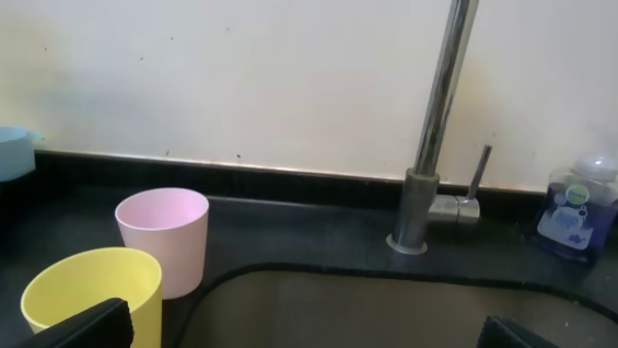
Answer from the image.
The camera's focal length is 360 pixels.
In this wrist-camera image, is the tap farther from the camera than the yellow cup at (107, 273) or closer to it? farther
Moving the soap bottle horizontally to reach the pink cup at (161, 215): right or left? left
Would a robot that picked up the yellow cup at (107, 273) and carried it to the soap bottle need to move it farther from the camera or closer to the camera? farther
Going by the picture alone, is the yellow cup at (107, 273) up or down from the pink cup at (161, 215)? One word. down
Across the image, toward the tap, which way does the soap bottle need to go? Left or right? left
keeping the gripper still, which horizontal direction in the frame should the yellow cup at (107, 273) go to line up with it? right
